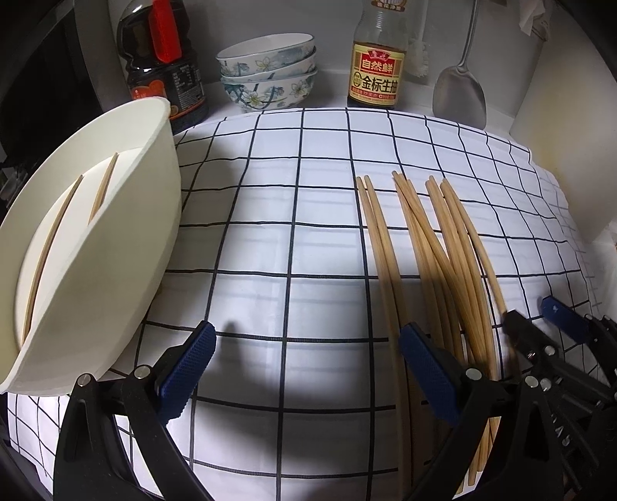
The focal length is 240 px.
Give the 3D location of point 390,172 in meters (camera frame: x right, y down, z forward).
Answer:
(0.073, -0.076, 0.193)

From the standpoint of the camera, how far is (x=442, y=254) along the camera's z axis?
5.75 inches

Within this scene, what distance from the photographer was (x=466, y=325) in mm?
120

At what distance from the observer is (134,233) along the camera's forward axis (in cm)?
8.9

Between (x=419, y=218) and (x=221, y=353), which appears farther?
(x=419, y=218)

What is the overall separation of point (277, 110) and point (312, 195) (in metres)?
0.14

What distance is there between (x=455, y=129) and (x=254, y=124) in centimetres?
23.5

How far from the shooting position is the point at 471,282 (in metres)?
0.14

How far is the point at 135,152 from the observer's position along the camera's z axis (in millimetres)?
188

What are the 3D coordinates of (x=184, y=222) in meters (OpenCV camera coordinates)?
(-0.096, -0.028, 0.165)

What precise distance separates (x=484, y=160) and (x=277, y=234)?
0.846 feet

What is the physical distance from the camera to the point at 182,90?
20.8 centimetres

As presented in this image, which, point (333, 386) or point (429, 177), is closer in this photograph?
point (333, 386)

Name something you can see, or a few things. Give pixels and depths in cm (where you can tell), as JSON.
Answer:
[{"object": "soy sauce bottle", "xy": [376, 69], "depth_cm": 19.6}, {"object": "dark sauce jug", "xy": [162, 65]}, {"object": "white wall panel", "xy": [570, 135]}, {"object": "checked cloth", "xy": [292, 215], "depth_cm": 16.7}, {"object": "hanging metal spatula", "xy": [458, 89], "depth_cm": 19.9}, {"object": "cream container", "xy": [100, 246]}]

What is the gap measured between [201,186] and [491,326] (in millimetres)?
250

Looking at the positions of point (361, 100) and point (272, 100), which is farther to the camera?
point (361, 100)

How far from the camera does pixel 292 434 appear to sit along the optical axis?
0.10 metres

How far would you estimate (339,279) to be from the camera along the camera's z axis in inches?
5.57
